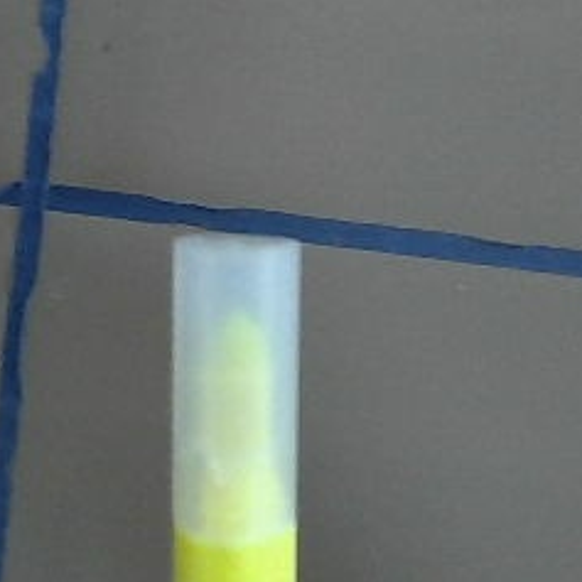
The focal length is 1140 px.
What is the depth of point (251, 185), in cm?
41.4
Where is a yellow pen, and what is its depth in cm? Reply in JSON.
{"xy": [234, 286], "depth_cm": 13.3}
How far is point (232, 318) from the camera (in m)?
0.132
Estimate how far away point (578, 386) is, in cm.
40.9
